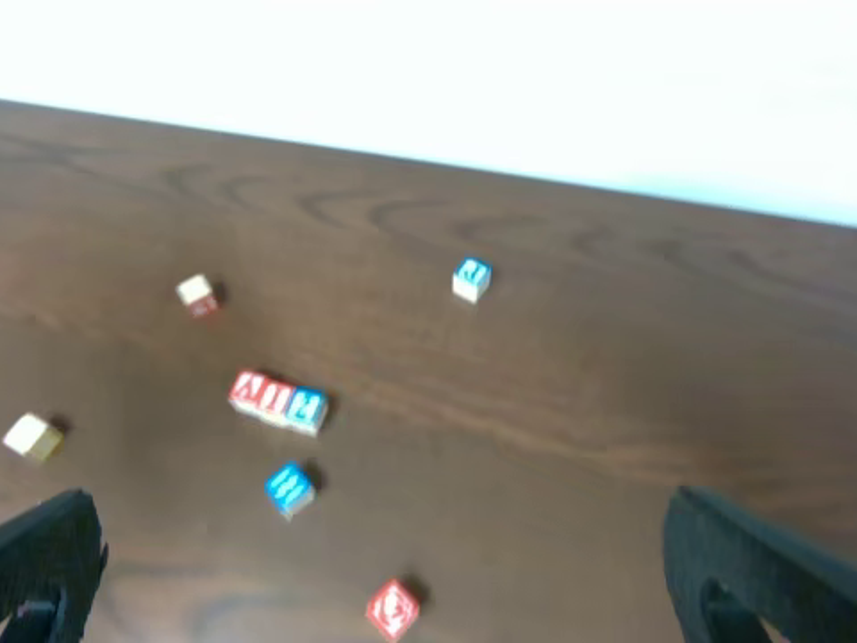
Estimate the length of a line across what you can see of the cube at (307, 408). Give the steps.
True size: about 4.3 cm
Endpoints: (299, 432), (314, 389)
Size in pixels = sqrt((314 - 299)^2 + (432 - 389)^2) = 46 px
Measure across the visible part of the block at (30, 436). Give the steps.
True size: about 4.4 cm
Endpoints: (14, 425), (53, 451)
Size in pixels = sqrt((53 - 14)^2 + (451 - 425)^2) = 47 px
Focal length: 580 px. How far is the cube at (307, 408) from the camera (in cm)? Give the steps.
Distance = focal length * true size / size in pixels = 580 * 4.3 / 46 = 54.2 cm
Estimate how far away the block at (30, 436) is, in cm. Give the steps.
Distance = focal length * true size / size in pixels = 580 * 4.4 / 47 = 54.3 cm
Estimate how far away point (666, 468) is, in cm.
51.5
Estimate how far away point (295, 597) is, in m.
0.489
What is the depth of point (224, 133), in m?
0.829
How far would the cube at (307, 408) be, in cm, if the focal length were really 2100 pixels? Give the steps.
Distance = focal length * true size / size in pixels = 2100 * 4.3 / 46 = 196.3 cm
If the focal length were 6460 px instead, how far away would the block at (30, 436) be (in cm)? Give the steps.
Distance = focal length * true size / size in pixels = 6460 * 4.4 / 47 = 604.8 cm
